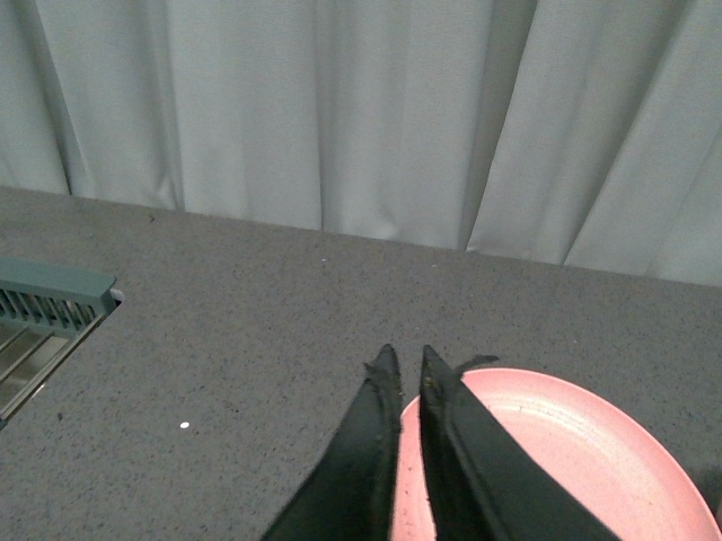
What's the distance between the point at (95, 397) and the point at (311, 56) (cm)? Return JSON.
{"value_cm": 40.9}
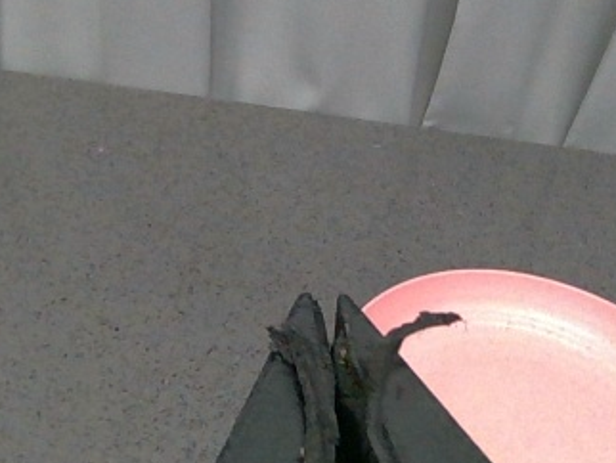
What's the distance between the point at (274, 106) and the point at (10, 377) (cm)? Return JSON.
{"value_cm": 38.1}
